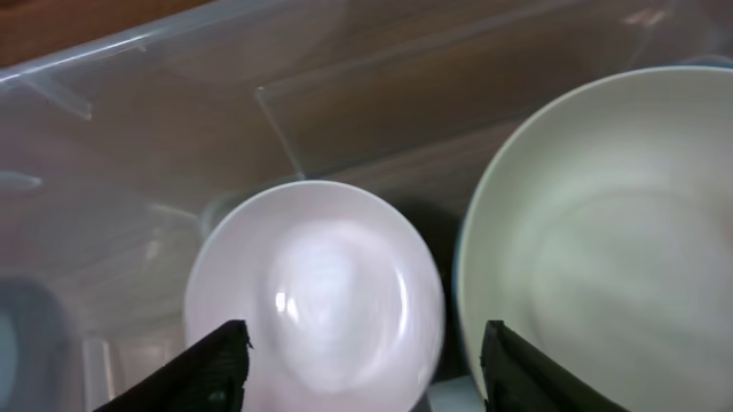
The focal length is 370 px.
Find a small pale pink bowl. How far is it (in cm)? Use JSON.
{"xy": [315, 285], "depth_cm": 20.9}
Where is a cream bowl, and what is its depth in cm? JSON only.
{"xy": [606, 252], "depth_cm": 18.0}
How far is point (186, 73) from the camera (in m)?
0.136
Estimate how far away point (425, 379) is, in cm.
15.7
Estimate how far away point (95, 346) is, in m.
0.245
